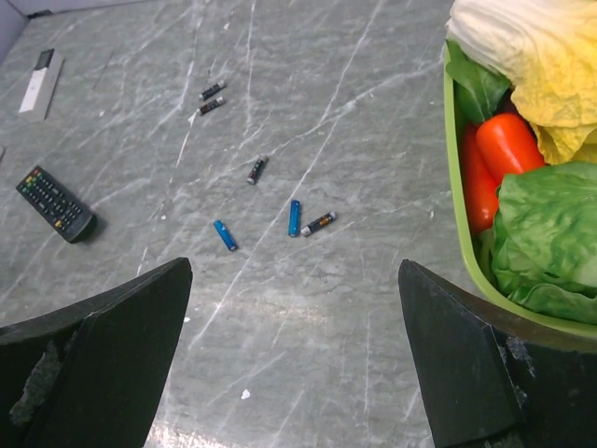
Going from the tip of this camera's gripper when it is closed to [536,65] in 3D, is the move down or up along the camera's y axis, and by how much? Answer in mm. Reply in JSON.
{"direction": "up", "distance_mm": 142}

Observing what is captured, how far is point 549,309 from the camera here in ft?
0.767

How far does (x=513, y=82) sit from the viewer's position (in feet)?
1.041

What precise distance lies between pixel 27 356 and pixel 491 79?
0.387 m

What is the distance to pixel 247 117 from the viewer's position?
0.515 meters

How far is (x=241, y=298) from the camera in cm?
40.3

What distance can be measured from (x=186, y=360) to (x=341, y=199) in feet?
0.803

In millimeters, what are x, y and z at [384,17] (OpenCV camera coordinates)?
(117, -301, 536)

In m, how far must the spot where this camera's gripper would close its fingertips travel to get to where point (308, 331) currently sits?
0.239

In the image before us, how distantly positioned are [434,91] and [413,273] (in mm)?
399

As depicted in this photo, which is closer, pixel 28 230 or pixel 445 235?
pixel 445 235

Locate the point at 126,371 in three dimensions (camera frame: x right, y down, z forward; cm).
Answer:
(-4.8, 4.0, 9.8)

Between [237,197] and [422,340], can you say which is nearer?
[422,340]

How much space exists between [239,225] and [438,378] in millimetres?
362

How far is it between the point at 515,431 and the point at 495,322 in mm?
22

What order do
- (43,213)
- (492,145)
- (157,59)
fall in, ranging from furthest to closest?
(157,59)
(43,213)
(492,145)

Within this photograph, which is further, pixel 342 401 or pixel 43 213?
pixel 43 213

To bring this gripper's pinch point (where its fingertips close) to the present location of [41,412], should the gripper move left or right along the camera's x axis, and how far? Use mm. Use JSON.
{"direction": "left", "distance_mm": 44}

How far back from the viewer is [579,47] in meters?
0.265

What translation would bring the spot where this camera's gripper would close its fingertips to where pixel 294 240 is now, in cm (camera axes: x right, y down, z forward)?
(-0.7, 0.2, 26.8)

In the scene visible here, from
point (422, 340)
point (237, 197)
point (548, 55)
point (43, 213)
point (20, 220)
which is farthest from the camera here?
point (20, 220)

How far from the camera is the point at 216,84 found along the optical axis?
550mm

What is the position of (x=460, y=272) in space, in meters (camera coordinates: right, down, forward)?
(0.152, 0.049, 0.360)

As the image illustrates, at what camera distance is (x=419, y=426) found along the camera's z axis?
0.314m

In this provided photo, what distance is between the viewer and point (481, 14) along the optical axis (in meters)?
0.320

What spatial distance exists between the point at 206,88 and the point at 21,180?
0.314 meters

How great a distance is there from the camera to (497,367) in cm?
7.1
